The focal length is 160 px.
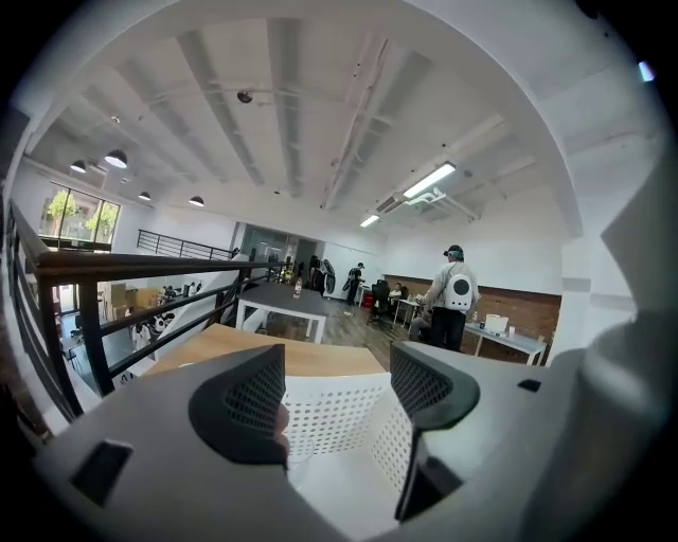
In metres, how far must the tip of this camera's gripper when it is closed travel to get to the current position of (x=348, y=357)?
0.711

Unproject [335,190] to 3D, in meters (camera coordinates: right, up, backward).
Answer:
(-0.036, 2.188, -4.291)

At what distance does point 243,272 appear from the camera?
149.7 centimetres

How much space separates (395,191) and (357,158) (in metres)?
1.276

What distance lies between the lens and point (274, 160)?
149.39 inches

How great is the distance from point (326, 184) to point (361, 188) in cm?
106.4

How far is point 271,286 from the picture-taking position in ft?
6.613

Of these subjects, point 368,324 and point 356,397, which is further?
point 368,324

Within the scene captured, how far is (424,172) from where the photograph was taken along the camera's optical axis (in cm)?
259.9

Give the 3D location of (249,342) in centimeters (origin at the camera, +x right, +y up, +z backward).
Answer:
(-38.7, -33.7, -62.6)

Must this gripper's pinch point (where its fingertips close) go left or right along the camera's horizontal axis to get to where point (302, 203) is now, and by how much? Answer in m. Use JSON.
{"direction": "left", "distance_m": 1.244}

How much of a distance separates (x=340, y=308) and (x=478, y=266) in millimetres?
3762

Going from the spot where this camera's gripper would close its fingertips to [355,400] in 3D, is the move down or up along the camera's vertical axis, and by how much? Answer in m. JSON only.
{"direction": "down", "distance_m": 0.176}

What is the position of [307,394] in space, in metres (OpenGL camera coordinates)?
(-0.043, -0.190, -0.200)

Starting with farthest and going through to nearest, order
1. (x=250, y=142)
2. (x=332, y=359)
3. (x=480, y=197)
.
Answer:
1. (x=250, y=142)
2. (x=480, y=197)
3. (x=332, y=359)

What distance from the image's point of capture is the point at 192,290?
5.605 meters

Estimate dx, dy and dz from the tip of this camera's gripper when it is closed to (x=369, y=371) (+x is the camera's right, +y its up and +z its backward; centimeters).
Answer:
(13.1, -39.3, -49.9)

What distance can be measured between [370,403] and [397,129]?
3174mm

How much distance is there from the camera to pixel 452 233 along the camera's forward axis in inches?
130.74

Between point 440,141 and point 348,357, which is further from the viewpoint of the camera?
point 440,141

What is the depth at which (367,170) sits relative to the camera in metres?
3.371

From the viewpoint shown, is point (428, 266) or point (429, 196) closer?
point (429, 196)

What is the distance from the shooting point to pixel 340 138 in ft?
8.619

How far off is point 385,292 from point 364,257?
2578mm

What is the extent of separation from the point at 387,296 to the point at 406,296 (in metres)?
1.328

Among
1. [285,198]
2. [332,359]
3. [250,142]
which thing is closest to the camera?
[332,359]

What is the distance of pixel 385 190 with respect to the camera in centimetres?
390.3
